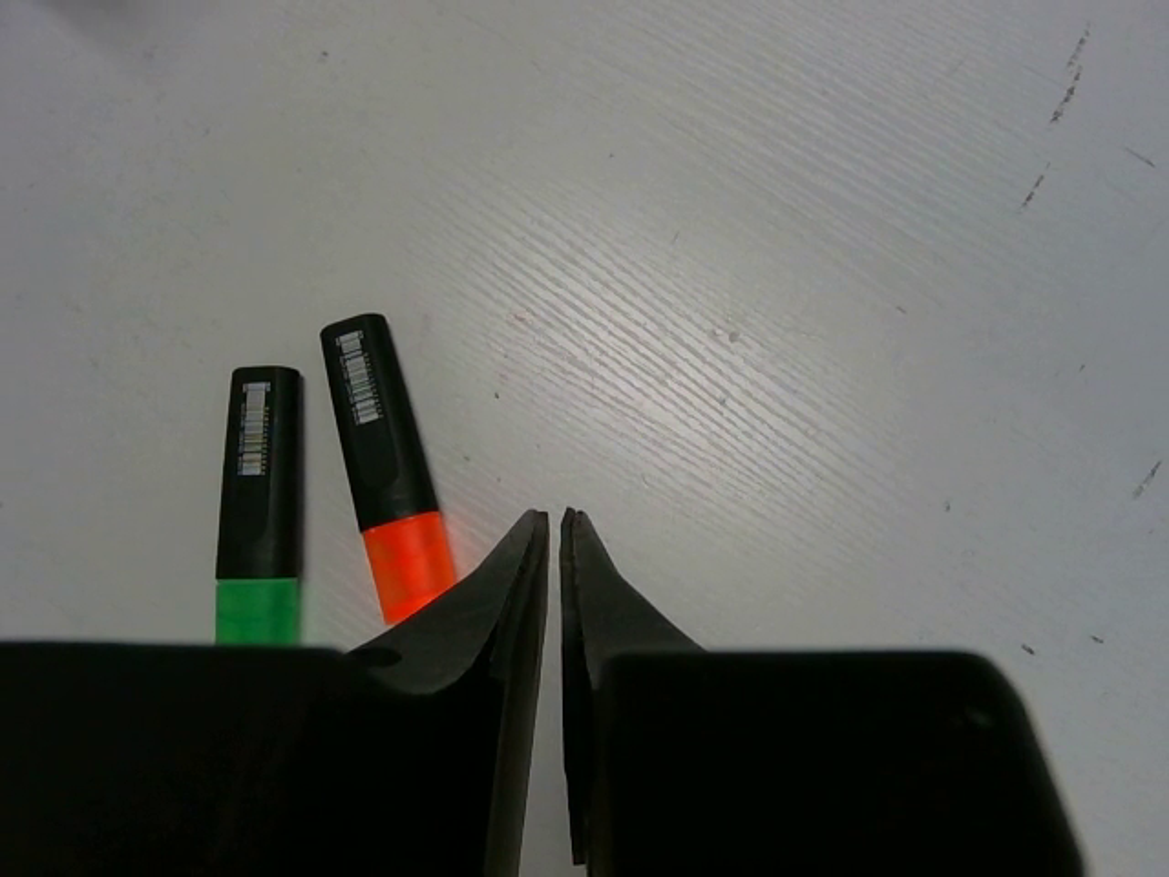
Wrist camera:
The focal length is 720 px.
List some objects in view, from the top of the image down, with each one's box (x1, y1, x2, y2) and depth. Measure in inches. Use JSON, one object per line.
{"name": "orange black highlighter", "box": [321, 314, 455, 623], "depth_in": 9.2}
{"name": "green black highlighter", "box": [216, 365, 303, 645], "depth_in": 9.2}

